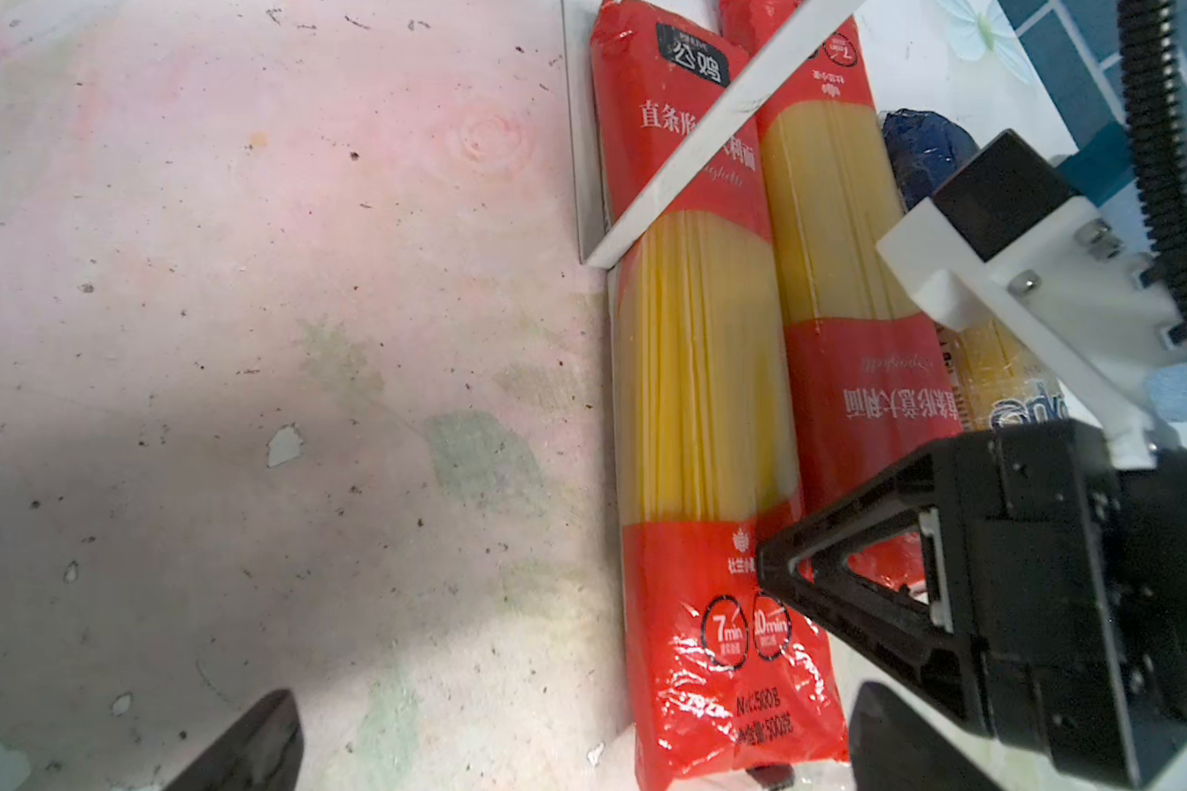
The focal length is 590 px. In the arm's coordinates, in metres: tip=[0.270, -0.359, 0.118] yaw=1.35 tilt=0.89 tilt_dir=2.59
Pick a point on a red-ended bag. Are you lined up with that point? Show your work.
Red-ended bag: pixel (732, 688)
Spot straight below the gripper: (447, 643)
Error right in the image ≈ 0.082 m
Error up in the image ≈ -0.012 m
Image right, in the arm's axes = (cos(yaw), sin(yaw)) = (cos(1.35), sin(1.35)) = (0.219, 0.976)
Image up, in the arm's axes = (-sin(yaw), cos(yaw)) = (-0.976, 0.219)
Move = error right · image right + error up · image up = 0.082 · (0.219, 0.976) + (-0.012) · (-0.976, 0.219) = (0.030, 0.077) m
New position = tip + move = (0.270, -0.359) + (0.030, 0.077) = (0.300, -0.282) m
Distance to move = √(0.030² + 0.077²) = 0.083 m
Lined up (within 0.02 m)? 0.083 ≥ 0.02, so no
